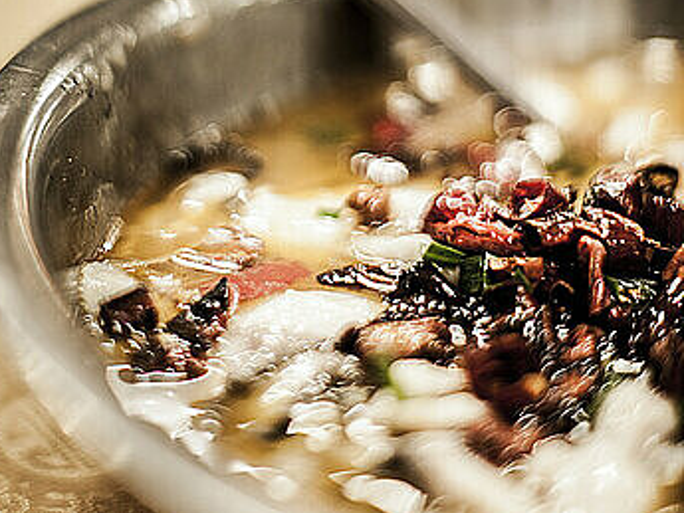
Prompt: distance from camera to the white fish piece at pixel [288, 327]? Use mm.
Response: Approximately 450 millimetres.

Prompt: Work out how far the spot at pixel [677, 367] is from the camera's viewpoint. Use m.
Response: Close to 0.421 metres.

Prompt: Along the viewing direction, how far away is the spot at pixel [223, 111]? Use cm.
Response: Close to 53.5 centimetres.

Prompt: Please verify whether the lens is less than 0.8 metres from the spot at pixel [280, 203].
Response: Yes

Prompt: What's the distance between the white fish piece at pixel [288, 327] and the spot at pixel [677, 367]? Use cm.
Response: roughly 8.4 centimetres

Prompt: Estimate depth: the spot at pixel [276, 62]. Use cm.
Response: 55.6 centimetres.

